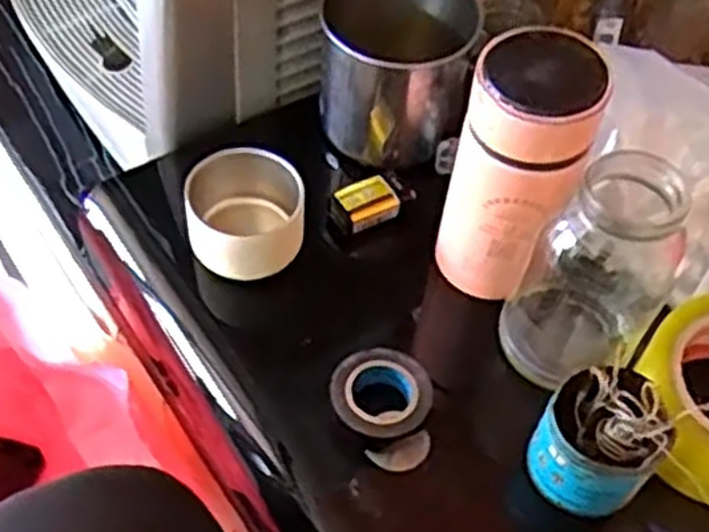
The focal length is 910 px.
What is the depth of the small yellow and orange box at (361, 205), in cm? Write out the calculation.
Edge pixels: (330, 218), (397, 190)
Actual size ≈ 4.3 cm
Size in the image = √((397 − 330)² + (218 − 190)²) = 73 px
Depth = focal length × actual size / size in the image = 910 × 4.3 / 73 = 53.6 cm
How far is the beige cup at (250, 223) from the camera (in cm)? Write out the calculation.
Edge pixels: (243, 147), (243, 282)
Actual size ≈ 7.8 cm
Size in the image = 282 − 147 = 135 px
Depth = focal length × actual size / size in the image = 910 × 7.8 / 135 = 52.6 cm
